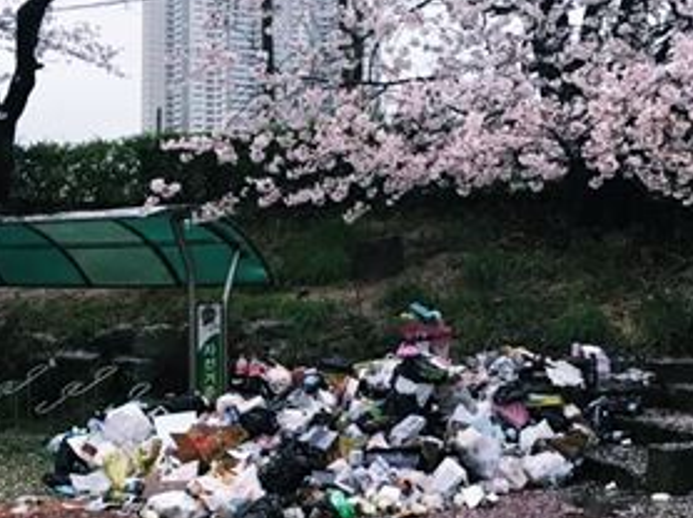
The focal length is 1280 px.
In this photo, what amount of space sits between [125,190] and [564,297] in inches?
281

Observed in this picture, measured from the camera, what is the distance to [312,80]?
10891 millimetres

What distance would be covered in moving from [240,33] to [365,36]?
154 centimetres

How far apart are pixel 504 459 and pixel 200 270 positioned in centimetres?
374

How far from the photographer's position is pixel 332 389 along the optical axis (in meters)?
8.60

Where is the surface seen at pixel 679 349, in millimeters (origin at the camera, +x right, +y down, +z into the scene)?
(2494, 687, 9386)

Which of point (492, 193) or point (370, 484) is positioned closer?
point (370, 484)

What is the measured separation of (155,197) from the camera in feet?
48.2

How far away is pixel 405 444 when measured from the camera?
7.80 meters

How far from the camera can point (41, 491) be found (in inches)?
329

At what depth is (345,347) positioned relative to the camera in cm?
1073

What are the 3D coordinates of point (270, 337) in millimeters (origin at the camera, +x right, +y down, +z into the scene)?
(-634, 666, 11025)

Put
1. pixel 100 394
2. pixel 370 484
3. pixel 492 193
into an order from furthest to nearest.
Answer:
pixel 492 193 > pixel 100 394 > pixel 370 484

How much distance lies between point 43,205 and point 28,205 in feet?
0.59

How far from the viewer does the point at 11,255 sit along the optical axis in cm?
1142

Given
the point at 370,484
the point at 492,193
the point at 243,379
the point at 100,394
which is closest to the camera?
the point at 370,484

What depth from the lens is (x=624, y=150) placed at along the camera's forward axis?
9620 mm

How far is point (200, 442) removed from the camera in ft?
25.9

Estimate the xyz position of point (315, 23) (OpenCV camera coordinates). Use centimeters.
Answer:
(-27, -207, 1132)

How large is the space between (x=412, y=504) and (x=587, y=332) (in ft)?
9.54

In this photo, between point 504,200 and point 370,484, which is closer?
point 370,484

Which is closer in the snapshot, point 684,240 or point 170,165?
point 684,240

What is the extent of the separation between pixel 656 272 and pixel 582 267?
28.2 inches
